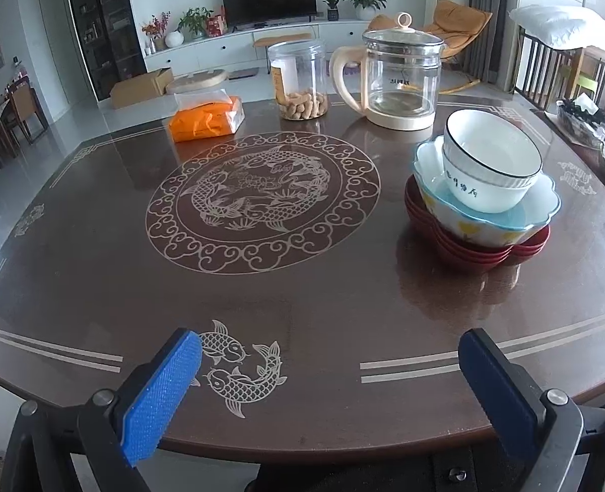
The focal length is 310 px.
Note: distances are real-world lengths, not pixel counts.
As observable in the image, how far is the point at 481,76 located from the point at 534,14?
0.95 meters

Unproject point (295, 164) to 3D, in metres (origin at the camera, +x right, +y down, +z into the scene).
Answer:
(-0.012, -0.129, 0.481)

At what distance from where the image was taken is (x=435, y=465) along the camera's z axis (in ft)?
0.68

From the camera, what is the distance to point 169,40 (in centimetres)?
235.5

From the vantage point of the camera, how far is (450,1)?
1655 millimetres

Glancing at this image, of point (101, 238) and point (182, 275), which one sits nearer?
point (182, 275)

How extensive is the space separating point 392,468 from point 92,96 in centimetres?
457.8

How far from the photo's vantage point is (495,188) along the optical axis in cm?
25.0

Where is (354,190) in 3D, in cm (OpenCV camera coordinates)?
(7.2, -7.8, 42.4)

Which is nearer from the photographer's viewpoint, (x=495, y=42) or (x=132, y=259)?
(x=132, y=259)

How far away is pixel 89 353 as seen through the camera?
0.956ft

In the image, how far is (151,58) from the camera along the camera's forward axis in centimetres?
244.0

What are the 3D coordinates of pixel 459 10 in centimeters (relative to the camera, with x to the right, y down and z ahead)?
(111.3, -174.7, 157.7)

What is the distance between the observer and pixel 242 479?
69.2cm

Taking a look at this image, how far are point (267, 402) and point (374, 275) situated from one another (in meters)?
0.17

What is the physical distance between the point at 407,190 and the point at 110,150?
0.70 meters

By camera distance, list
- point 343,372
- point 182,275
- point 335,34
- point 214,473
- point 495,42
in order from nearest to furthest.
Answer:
point 343,372, point 182,275, point 214,473, point 495,42, point 335,34

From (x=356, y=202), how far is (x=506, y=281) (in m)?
0.22

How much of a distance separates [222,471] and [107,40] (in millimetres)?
3686

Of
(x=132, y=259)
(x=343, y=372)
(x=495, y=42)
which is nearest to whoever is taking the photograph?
(x=343, y=372)

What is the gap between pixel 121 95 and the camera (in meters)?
2.40

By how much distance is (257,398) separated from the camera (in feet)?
0.82

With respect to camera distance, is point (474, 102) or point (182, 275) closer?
point (182, 275)
